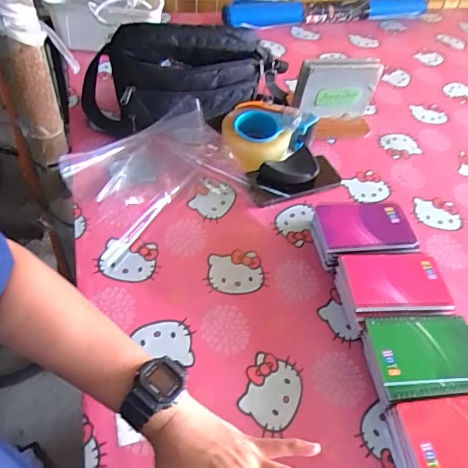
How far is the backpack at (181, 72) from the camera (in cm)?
74.5
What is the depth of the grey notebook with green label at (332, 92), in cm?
81.4
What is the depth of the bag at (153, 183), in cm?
66.5
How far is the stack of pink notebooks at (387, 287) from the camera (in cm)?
58.1
